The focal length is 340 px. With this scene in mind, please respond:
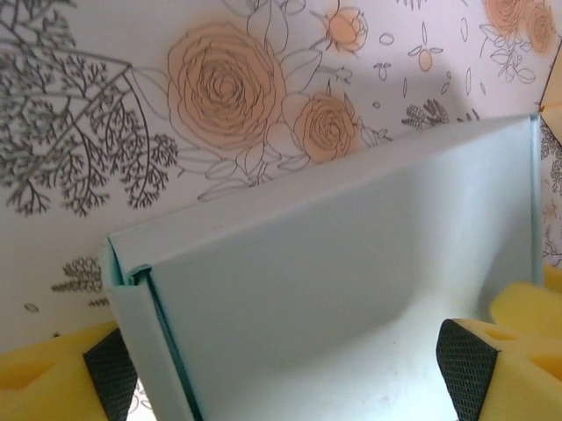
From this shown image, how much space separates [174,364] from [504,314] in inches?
4.19

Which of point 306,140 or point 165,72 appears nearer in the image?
point 165,72

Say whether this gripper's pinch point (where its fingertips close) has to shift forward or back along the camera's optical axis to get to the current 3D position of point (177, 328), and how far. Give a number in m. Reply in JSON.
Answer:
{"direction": "back", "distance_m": 0.026}

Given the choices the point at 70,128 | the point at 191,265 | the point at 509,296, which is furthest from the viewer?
the point at 509,296

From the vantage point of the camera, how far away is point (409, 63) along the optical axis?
5.92 inches

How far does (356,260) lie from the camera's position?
0.296 ft

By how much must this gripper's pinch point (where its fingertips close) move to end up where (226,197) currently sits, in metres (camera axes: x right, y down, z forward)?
(-0.021, -0.039, 0.017)

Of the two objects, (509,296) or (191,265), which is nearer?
(191,265)

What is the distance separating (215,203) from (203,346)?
0.153ft

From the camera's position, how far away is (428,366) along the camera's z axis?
114mm

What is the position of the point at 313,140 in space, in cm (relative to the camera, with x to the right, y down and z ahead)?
(1.1, -2.7, 12.9)

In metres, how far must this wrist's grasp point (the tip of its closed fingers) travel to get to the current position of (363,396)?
0.029

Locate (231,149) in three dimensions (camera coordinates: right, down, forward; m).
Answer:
(-0.017, -0.020, 0.113)

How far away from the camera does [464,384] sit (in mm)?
82

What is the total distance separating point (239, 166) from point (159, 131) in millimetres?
27

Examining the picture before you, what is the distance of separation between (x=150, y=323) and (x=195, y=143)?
6.0 cm

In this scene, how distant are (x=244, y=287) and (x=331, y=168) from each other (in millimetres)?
58

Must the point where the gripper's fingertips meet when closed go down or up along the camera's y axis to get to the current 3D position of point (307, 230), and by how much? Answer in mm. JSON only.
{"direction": "up", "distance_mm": 30}

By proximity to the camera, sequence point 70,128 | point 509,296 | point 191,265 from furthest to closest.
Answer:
point 509,296, point 70,128, point 191,265

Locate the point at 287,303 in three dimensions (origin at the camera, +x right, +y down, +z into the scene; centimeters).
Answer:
(0.1, 2.2, 8.1)

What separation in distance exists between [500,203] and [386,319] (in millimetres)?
64

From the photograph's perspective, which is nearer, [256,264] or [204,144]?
[256,264]

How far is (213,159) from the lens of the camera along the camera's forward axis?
0.361 ft

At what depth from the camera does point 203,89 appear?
106 mm

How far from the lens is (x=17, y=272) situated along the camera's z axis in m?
0.087

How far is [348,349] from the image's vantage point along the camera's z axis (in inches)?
3.64

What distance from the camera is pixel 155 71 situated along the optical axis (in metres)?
0.098
